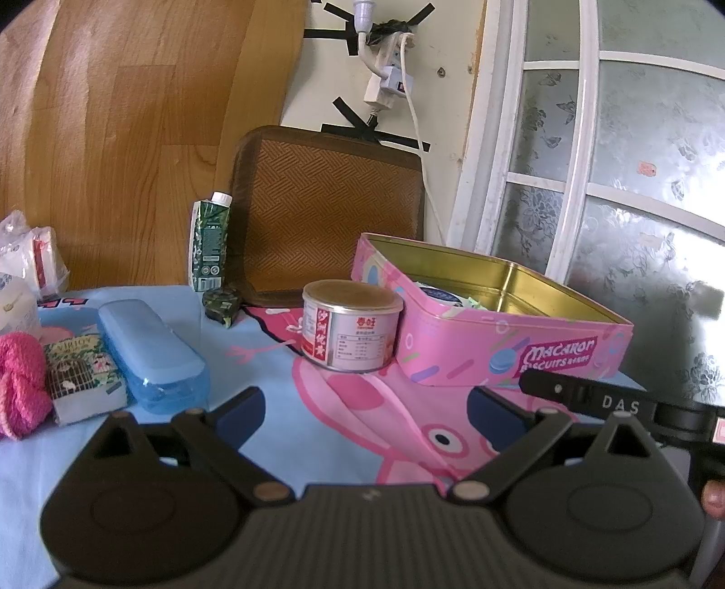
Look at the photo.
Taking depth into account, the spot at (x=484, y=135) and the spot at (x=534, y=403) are 578 mm apart.
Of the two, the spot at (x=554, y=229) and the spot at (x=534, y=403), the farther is the spot at (x=554, y=229).
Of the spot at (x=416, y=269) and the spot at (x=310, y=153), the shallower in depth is the spot at (x=310, y=153).
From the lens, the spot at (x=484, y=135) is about 608 mm away.
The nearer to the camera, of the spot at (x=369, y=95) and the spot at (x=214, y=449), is the spot at (x=214, y=449).
